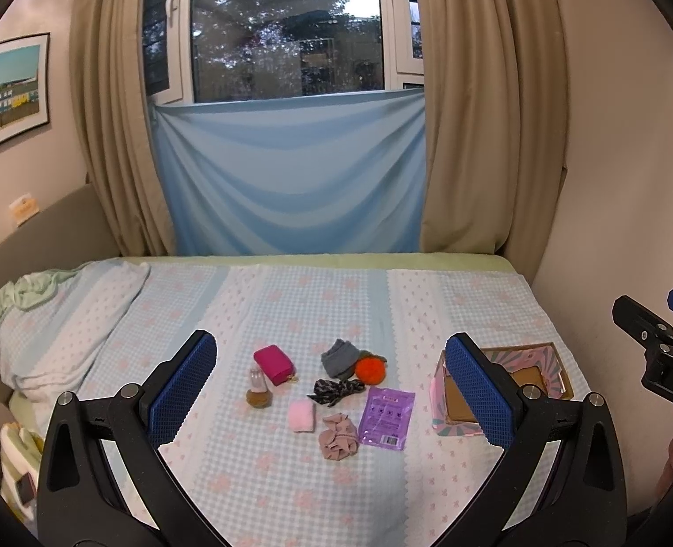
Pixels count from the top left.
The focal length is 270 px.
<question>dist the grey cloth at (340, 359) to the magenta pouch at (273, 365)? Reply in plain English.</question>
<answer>Best guess: 0.156m.</answer>
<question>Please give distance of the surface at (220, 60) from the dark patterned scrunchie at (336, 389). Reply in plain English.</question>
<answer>They're about 1.312m apart.</answer>
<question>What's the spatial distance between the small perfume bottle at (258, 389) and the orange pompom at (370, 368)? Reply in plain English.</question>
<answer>Straight line: 0.262m.</answer>
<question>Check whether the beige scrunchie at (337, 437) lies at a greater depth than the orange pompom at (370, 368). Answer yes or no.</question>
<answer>no</answer>
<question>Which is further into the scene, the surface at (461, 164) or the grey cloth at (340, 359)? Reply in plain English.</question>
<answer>The surface at (461, 164), by depth.</answer>
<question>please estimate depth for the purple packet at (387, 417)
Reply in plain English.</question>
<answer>I'd estimate 0.516m.</answer>
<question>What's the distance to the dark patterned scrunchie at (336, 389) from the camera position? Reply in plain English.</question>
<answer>Somewhere near 0.558m.</answer>
